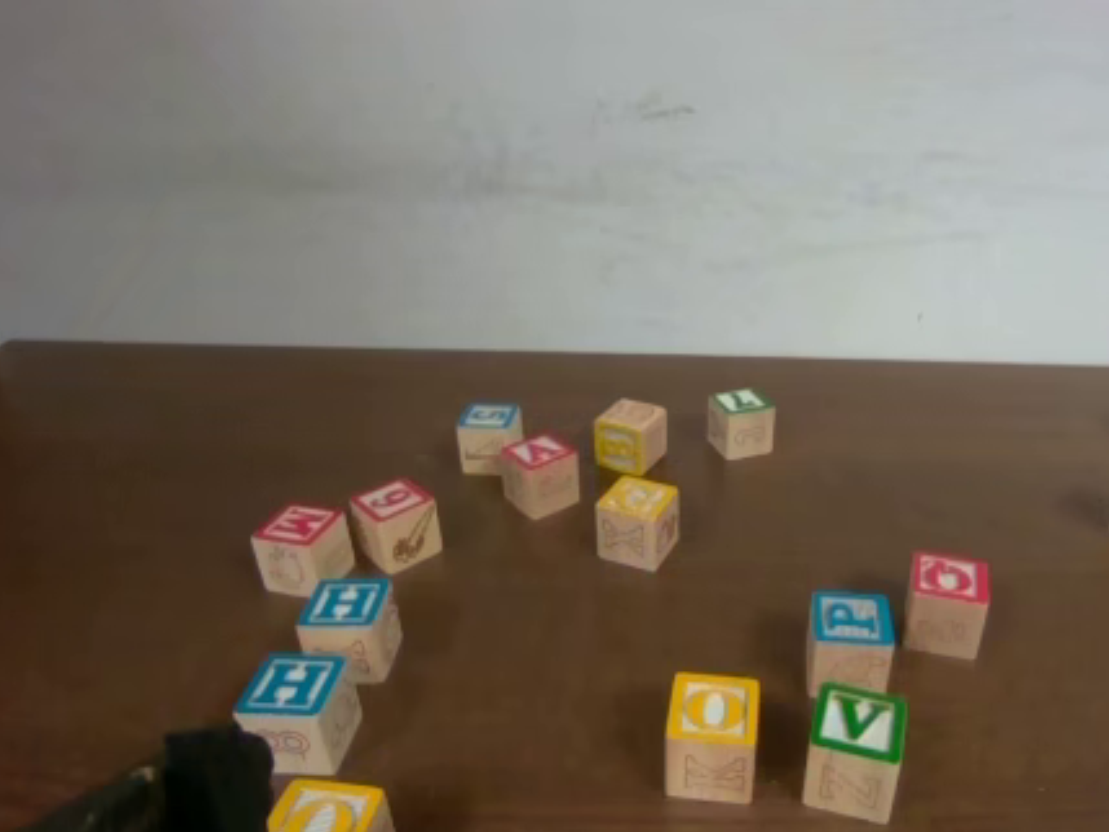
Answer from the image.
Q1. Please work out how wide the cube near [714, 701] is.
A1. 0.029 m.

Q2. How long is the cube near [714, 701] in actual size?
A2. 0.042 m.

